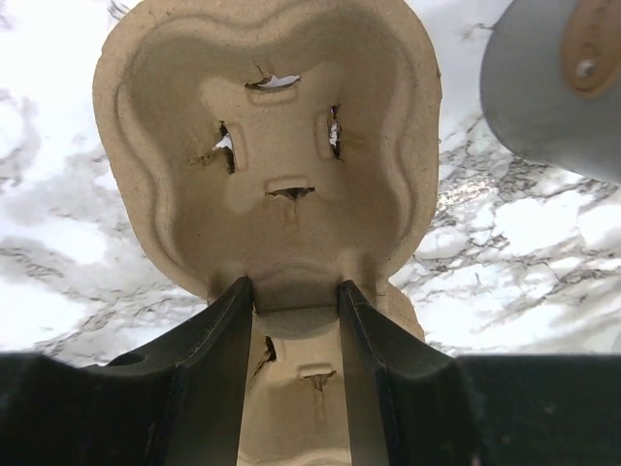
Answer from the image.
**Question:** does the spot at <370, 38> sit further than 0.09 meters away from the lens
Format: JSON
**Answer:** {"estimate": true}

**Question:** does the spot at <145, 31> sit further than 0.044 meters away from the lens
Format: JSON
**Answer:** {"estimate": true}

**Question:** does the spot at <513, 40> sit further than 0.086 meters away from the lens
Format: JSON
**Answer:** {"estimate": true}

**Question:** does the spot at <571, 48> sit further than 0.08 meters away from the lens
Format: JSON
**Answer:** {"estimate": true}

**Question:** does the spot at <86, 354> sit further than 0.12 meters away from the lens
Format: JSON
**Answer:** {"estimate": true}

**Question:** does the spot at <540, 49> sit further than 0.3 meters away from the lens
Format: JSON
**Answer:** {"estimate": false}

